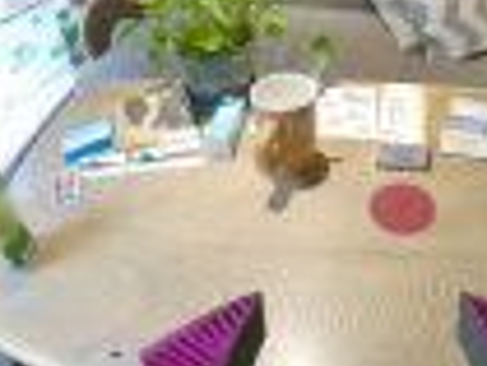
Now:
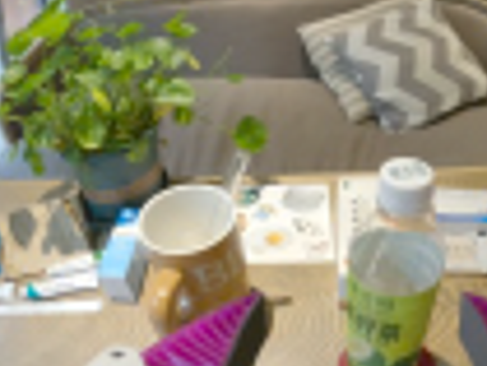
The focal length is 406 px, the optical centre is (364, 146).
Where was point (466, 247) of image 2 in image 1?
[470, 140]
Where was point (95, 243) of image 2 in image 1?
[198, 120]
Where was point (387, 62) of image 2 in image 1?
[435, 3]
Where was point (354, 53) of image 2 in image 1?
out of view
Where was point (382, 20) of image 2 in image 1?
out of view
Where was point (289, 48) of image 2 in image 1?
out of view
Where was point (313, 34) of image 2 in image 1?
out of view
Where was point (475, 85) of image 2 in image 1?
out of view
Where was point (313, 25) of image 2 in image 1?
out of view
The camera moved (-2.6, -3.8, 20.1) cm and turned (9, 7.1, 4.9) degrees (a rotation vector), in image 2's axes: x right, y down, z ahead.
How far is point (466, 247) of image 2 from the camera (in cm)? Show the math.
Same point in image 1: (470, 140)
Lens distortion: too large to triangulate
Estimated depth ≈ 46.4 cm
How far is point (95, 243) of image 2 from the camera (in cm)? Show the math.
Same point in image 1: (198, 120)
Lens distortion: too large to triangulate
Estimated depth ≈ 42.0 cm
